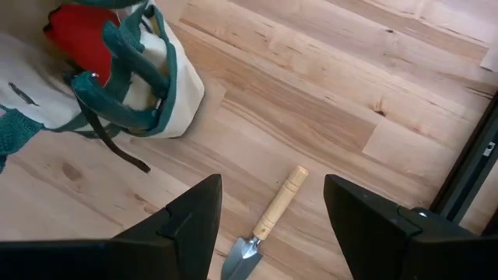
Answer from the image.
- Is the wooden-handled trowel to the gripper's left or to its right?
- Left
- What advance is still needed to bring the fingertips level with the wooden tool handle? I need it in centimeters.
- About 13.3 centimetres
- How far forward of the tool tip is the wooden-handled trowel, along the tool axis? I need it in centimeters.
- About 12.3 centimetres
